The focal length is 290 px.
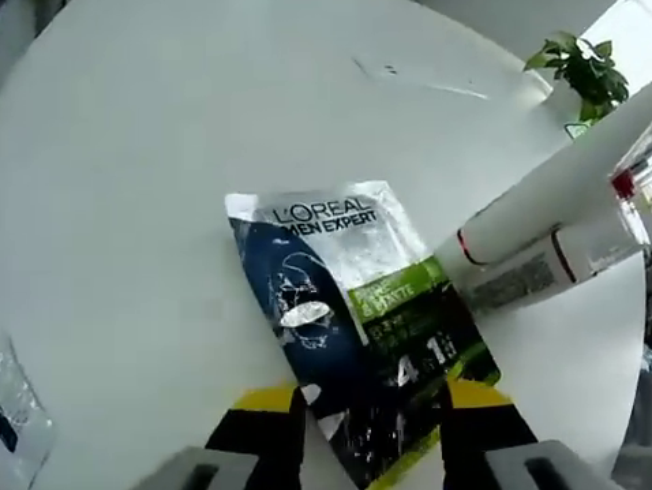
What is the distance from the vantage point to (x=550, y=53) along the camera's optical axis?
568 millimetres

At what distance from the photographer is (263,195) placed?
6.05 inches

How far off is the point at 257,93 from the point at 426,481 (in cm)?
27.1

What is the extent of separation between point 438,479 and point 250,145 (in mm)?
220

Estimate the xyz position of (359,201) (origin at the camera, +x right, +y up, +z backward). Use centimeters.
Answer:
(2.0, 2.7, -17.3)

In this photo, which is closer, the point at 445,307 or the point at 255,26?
the point at 445,307

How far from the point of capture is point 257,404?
8.8 cm

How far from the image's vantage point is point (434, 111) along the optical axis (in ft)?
0.884

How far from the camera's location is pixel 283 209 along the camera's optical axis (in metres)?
0.153

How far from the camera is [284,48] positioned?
0.239 m

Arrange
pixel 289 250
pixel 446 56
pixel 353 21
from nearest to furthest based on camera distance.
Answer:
1. pixel 289 250
2. pixel 353 21
3. pixel 446 56

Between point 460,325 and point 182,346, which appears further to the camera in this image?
point 460,325

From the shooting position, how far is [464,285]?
0.150 meters

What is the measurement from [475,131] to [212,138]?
0.280 metres

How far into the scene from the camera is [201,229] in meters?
0.134

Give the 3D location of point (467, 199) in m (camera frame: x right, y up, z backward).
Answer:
(0.114, 0.038, -0.213)

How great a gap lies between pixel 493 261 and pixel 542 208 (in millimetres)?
40

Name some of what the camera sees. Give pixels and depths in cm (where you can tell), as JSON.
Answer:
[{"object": "clear packet", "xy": [14, 411]}, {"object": "flat sheet", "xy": [416, 77], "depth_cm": 30.2}, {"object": "potted plant", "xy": [587, 70]}, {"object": "tall white tube", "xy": [573, 179], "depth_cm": 8.2}, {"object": "round white table", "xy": [137, 179], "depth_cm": 13.3}, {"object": "red cap", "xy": [624, 186]}]
